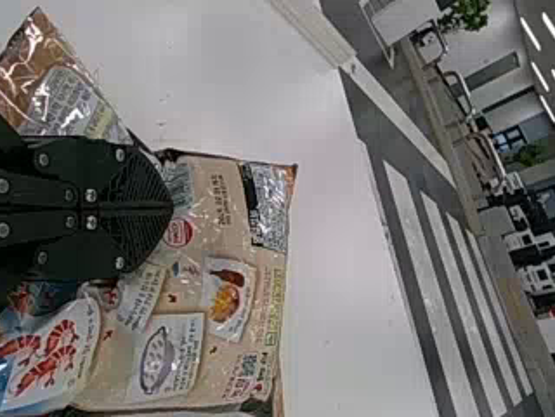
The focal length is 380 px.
Q1. What's nearer the camera in this picture, point (x=347, y=299) or point (x=517, y=214)?
A1. Should be point (x=347, y=299).

Q2. is point (x=554, y=176) further away than 20 metres from cam
A2. no

Q3. Depth-wise, how much farther is point (x=283, y=25) than point (x=153, y=105)?
A3. Roughly 0.28 metres.

Q4. how far apart point (x=153, y=105) and point (x=483, y=388)
A4. roughly 3.88 metres

Q5. Give me the range from the camera to point (x=358, y=125).
A5. About 3.22 metres.

